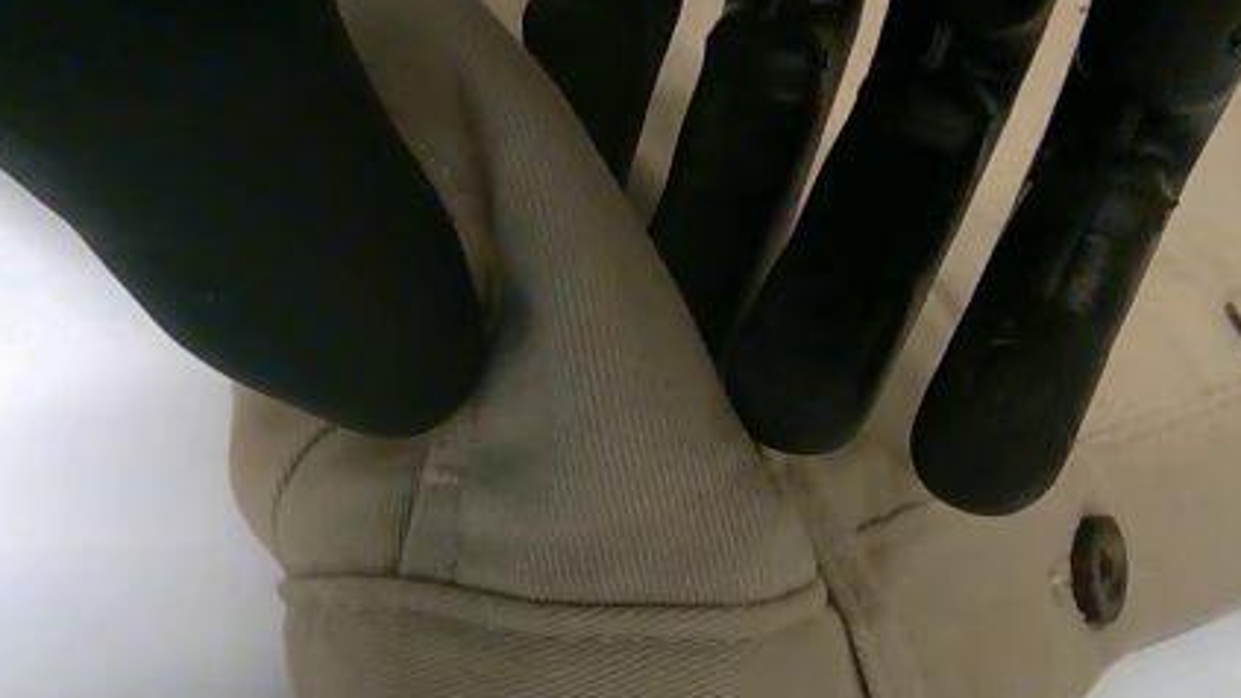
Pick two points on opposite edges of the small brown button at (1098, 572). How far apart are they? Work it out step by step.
True span ≈ 2.1 cm
Edges: (1098, 514), (1098, 629)
Span in pixels = 629 − 514 = 115 px
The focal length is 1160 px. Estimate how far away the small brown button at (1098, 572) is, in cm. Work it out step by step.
Depth = focal length × true span ÷ span in pixels = 1160 × 2.1 ÷ 115 = 21.2 cm
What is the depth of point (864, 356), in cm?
11.9
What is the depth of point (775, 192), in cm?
14.1
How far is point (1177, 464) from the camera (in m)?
0.225
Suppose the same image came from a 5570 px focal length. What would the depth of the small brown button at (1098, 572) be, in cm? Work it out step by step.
Depth = focal length × true span ÷ span in pixels = 5570 × 2.1 ÷ 115 = 101.7 cm
